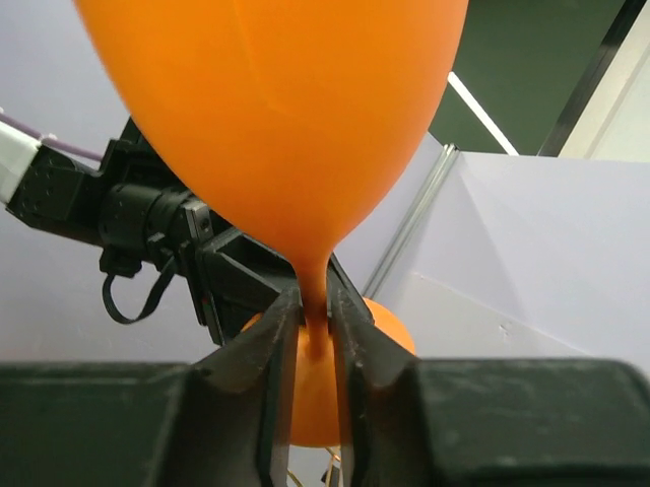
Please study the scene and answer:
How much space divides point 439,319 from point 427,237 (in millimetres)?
223

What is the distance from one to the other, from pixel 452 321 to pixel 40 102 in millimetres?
853

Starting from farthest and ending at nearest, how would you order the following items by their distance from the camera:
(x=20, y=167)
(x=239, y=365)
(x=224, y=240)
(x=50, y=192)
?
(x=20, y=167) > (x=50, y=192) > (x=224, y=240) > (x=239, y=365)

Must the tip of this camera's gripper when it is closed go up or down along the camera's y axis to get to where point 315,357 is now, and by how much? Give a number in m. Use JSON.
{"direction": "down", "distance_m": 0.021}

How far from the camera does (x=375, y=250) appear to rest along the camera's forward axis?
1.027 meters

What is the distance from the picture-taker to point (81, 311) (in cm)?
74.7

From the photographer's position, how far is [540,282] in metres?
0.718

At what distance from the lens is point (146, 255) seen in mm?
254

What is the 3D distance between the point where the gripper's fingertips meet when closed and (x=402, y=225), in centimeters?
91.8

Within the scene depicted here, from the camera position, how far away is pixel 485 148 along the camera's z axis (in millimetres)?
1684

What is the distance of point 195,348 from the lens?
86.6cm

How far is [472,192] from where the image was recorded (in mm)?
942

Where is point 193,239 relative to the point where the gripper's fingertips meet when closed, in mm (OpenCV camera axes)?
(-60, -22, 48)

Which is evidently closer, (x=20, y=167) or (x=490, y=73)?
(x=20, y=167)

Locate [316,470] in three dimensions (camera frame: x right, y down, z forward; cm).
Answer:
(-0.7, 51.2, 91.3)

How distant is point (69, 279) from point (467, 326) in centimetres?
76.4

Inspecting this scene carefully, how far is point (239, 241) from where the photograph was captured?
0.201 m

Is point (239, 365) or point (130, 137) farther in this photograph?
point (130, 137)

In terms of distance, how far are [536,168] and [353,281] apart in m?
0.484

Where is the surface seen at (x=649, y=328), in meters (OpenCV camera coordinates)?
(0.474, 0.115, 0.567)

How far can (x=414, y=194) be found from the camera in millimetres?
1049

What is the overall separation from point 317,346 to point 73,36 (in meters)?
0.761

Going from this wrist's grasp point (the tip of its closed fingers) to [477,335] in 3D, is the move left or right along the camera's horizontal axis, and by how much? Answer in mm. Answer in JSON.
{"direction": "right", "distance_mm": 307}

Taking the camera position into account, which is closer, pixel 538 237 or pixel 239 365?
pixel 239 365

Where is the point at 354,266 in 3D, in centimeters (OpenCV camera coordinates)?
(8.9, 4.6, 100.9)

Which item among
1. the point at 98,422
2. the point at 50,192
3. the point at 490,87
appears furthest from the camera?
the point at 490,87

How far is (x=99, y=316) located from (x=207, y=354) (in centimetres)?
79.6
